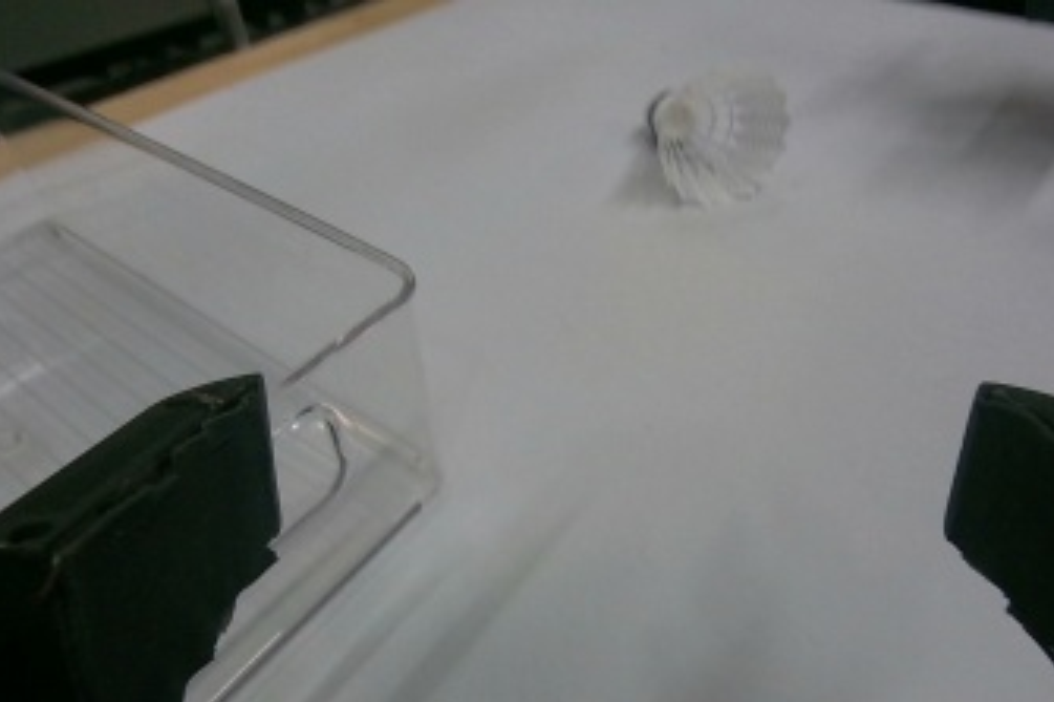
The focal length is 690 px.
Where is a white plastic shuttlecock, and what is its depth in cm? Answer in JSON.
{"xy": [722, 118], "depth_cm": 33.3}
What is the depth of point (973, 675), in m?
0.174
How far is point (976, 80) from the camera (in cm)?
42.5
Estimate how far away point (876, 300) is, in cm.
27.8
